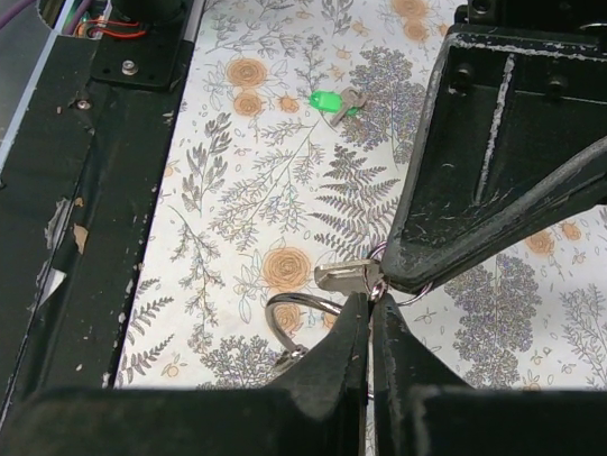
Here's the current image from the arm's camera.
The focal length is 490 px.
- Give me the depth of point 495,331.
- The estimated depth of point 495,331 from the camera is 39.4 cm.
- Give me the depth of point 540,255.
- The estimated depth of point 540,255 from the camera is 42.9 cm.
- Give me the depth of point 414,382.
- The estimated depth of point 414,382 from the camera is 7.9 cm.
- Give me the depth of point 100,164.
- The estimated depth of point 100,164 from the camera is 44.6 cm.
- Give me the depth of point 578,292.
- The estimated depth of point 578,292 from the camera is 41.4 cm.
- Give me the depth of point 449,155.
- The estimated depth of point 449,155 from the camera is 15.5 cm.
